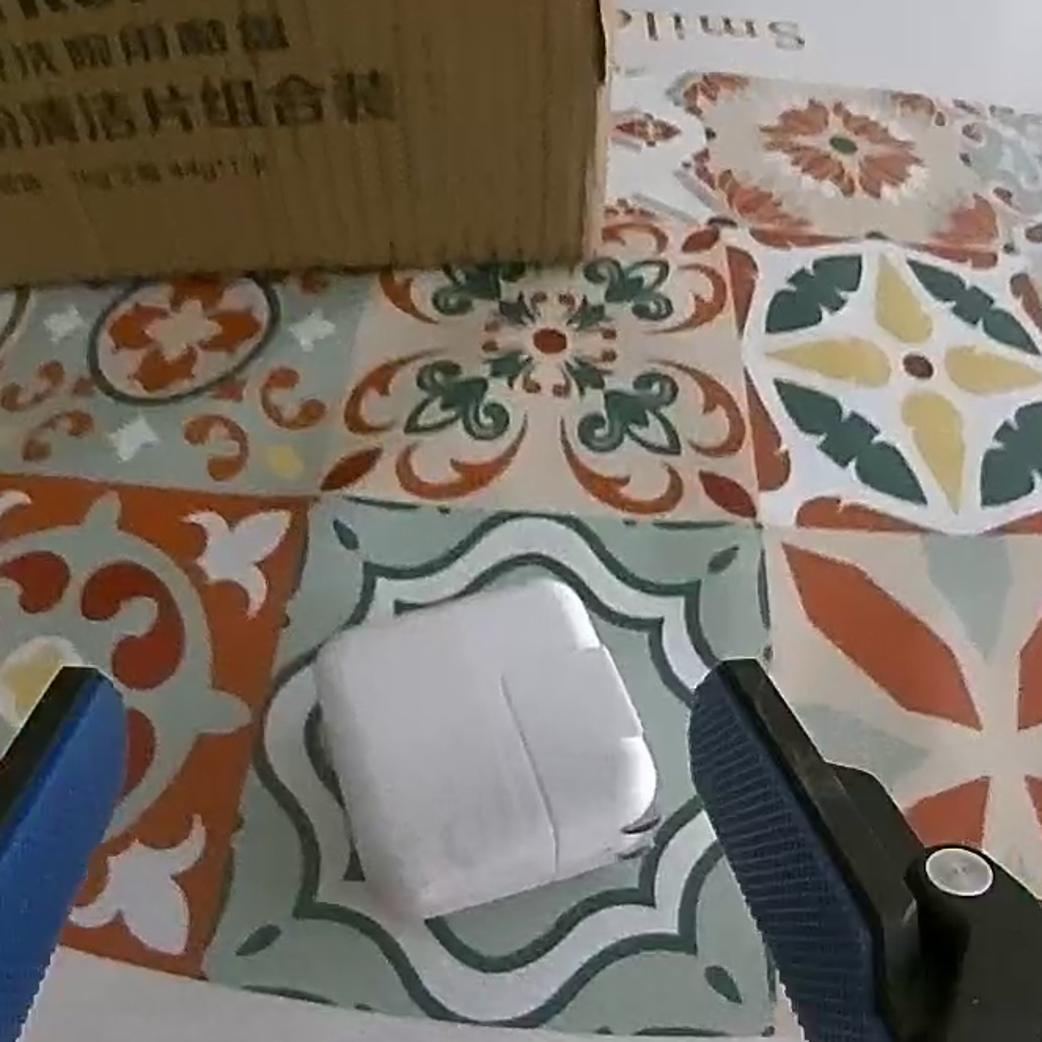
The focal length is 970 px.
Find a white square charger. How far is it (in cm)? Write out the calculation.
Pixel: (484, 752)
Endpoints: (336, 789), (630, 697)
Span in the image = sqrt((630 - 336)**2 + (789 - 697)**2) = 308 px
Actual span ~ 4.4 cm
Depth = focal length * actual span / span in the image = 970 * 4.4 / 308 = 13.9 cm
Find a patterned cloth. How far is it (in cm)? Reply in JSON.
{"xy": [940, 414], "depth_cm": 20.1}
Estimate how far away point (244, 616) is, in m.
0.183
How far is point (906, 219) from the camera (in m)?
0.249
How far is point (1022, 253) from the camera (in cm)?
23.6
